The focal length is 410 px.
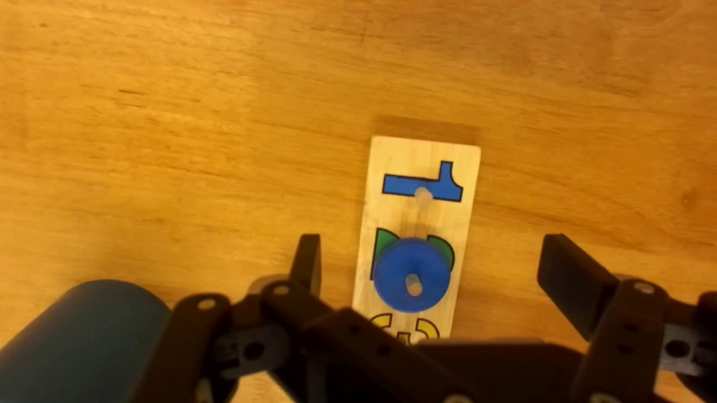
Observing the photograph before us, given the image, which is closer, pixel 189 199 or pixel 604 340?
pixel 604 340

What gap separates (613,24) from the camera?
19.7 centimetres

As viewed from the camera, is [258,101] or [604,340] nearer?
[604,340]

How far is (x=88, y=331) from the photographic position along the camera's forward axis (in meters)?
0.189

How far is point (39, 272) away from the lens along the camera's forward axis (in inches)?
8.87

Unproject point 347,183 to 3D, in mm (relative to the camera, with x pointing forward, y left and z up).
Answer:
(214, 6, 10)

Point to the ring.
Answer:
[400,274]

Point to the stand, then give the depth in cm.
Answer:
[392,215], 21.2 cm

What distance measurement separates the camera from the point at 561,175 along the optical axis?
0.212 meters

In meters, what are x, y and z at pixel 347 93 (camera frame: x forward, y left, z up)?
(0.204, 0.006, 0.055)

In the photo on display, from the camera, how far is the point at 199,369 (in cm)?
8.4

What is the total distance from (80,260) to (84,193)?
3.8 cm

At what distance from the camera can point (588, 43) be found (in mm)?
199

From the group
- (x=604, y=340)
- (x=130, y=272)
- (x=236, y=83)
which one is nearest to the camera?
(x=604, y=340)

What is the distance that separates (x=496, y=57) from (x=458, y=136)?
0.041 meters

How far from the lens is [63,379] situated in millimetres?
164

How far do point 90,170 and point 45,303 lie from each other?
8.2cm

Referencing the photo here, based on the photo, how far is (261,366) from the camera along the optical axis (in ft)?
0.372

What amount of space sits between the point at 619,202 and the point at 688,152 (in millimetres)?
41
